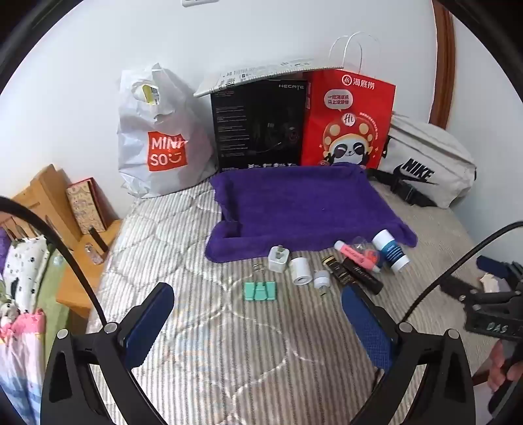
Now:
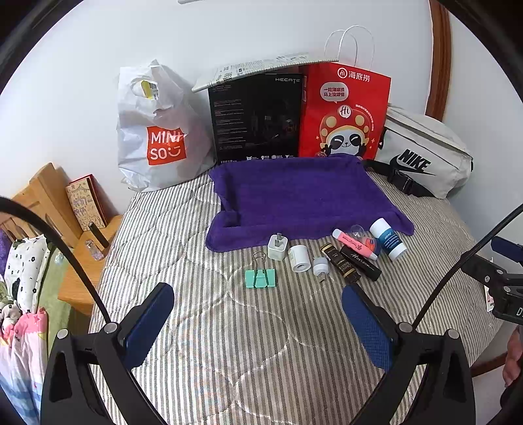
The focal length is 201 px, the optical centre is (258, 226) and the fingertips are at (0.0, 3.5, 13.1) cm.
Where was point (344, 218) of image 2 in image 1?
[346, 229]
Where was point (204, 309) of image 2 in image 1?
[202, 320]
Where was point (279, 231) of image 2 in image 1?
[280, 243]
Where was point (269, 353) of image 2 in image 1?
[267, 367]
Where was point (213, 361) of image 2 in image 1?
[210, 374]
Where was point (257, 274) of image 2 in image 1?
[257, 287]
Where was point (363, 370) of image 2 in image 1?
[363, 385]
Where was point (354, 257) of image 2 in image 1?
[356, 270]
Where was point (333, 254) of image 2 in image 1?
[335, 267]
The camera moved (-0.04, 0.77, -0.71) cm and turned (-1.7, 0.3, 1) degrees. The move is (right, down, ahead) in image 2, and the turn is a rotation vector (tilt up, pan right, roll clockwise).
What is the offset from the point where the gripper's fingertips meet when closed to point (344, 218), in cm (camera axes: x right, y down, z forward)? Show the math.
Match in image 1: (346, 229)
Lens distortion: small
Corrected for the turn = (346, 229) rotated by (1.7, -0.3, -1) degrees = (345, 222)
Disparity in y = 222 − 218 = 4 px, too small to triangulate
Estimated depth ≈ 31.4 cm
Right of the camera ≈ 14.3 cm
Down from the camera ≈ -1.4 cm
From the fingertips = (right, down, depth) − fingertips = (14.3, -1.4, 31.4) − (0.0, 3.5, 13.1) = (14.3, -4.9, 18.3) cm
Would the fingertips close on that exact spot? no
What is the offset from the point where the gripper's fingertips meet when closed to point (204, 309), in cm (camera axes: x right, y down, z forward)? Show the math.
Match in image 1: (202, 320)
Lens distortion: too large to triangulate
Estimated depth ≈ 25.6 cm
Right of the camera ≈ -7.6 cm
Down from the camera ≈ 11.5 cm
From the fingertips = (right, down, depth) − fingertips = (-7.6, 11.5, 25.6) − (0.0, 3.5, 13.1) = (-7.6, 8.0, 12.5) cm
Would the fingertips close on that exact spot? no
